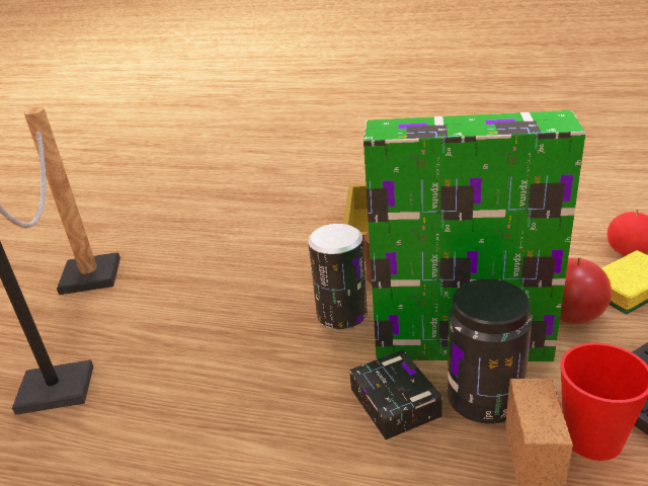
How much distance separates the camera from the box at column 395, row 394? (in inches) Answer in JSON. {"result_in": 25.6}
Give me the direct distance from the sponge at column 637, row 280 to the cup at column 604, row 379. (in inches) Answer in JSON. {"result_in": 8.6}
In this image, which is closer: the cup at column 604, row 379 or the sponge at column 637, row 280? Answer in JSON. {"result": "cup"}
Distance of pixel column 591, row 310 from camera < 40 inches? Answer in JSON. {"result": true}
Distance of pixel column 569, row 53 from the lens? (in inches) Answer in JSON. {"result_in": 66.5}
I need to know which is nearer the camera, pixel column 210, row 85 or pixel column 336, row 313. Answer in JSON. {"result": "pixel column 336, row 313"}
